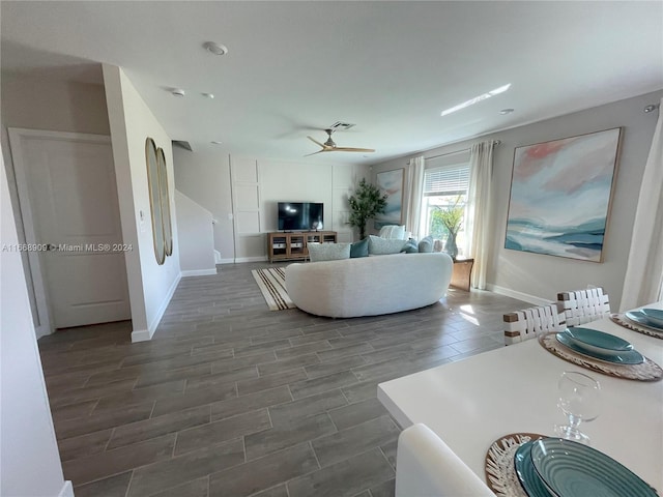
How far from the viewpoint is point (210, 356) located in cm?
246

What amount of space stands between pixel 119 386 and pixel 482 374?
2.50 metres

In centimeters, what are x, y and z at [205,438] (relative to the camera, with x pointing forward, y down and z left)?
(160, 115, 76)

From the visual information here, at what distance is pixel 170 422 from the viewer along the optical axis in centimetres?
171

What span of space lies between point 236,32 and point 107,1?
2.35 feet

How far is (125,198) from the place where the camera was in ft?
8.21

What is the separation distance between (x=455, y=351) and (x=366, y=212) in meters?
5.16

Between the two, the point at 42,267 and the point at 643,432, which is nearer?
the point at 643,432

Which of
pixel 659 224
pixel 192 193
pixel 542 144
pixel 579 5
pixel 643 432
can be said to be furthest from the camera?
pixel 192 193

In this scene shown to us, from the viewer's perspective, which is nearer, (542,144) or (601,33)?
(601,33)

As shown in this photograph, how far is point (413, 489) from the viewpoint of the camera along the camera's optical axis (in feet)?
1.65

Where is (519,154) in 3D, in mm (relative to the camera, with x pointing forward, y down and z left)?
(3844, -1358, -2723)

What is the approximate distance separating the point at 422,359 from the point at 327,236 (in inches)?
200

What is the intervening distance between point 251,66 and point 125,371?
2786 mm

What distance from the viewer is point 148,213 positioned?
117 inches

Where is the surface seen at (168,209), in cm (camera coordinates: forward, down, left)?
(427, -62, 262)

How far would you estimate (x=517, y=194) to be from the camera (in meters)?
3.88

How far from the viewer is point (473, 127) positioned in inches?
157

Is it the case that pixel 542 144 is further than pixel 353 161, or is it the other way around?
pixel 353 161

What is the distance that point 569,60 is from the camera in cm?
214

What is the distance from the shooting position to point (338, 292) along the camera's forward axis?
313 cm

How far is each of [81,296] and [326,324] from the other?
2802mm

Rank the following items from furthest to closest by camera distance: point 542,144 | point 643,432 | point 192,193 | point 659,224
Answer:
point 192,193 > point 542,144 > point 659,224 > point 643,432
